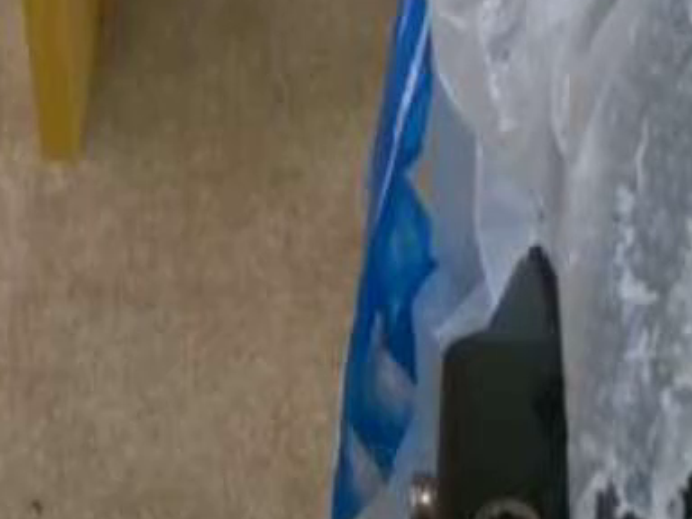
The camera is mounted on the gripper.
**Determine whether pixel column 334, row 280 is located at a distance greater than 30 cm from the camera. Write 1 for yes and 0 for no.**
1

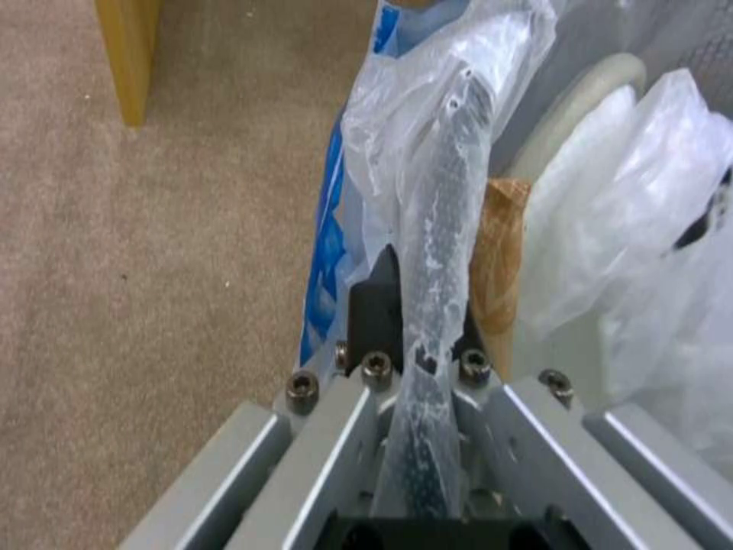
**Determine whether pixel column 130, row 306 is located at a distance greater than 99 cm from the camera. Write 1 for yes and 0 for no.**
0

